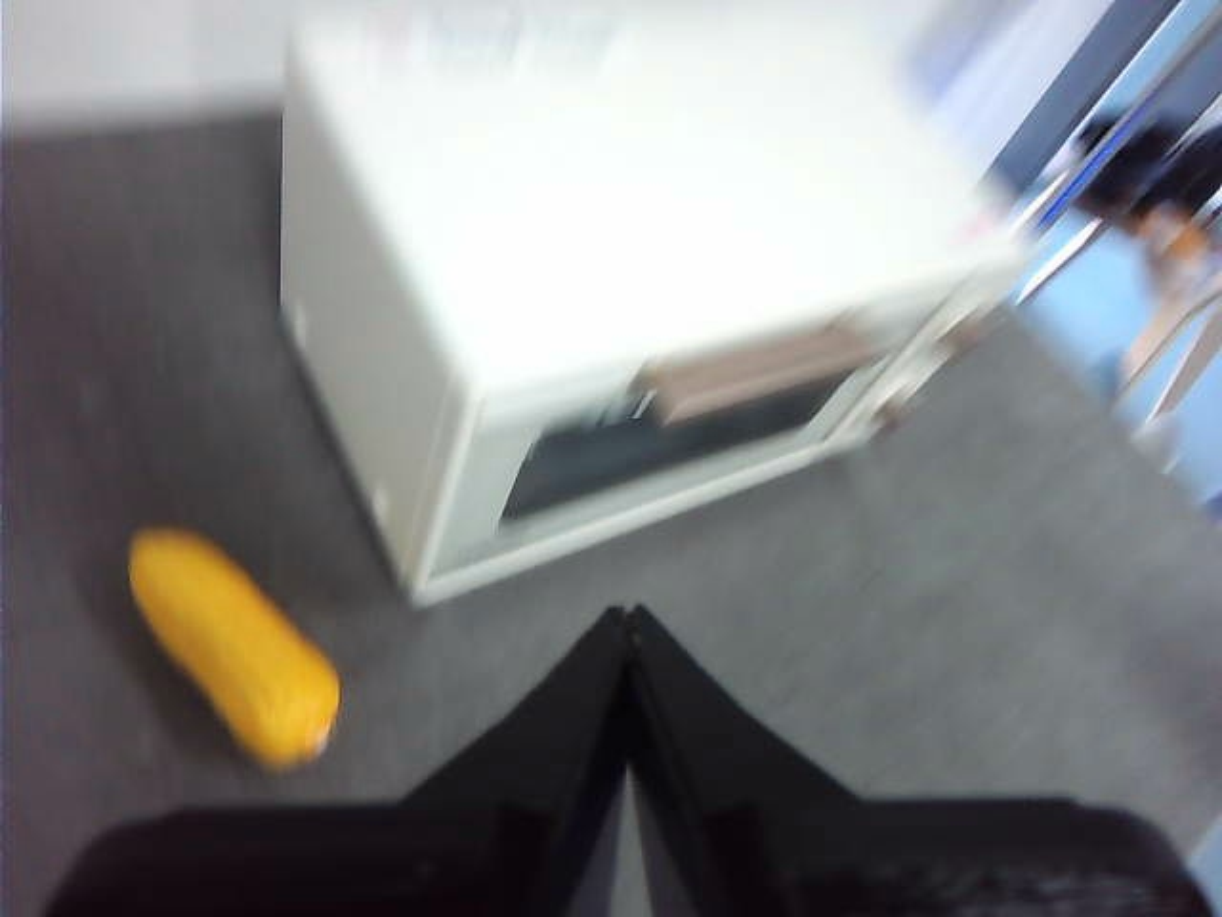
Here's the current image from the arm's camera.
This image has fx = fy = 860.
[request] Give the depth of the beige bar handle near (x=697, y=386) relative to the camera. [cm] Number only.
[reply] 39.3
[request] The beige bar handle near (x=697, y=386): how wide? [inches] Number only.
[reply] 1.0
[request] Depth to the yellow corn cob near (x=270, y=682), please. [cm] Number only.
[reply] 40.2
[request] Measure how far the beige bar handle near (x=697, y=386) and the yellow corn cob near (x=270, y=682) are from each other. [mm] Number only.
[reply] 239
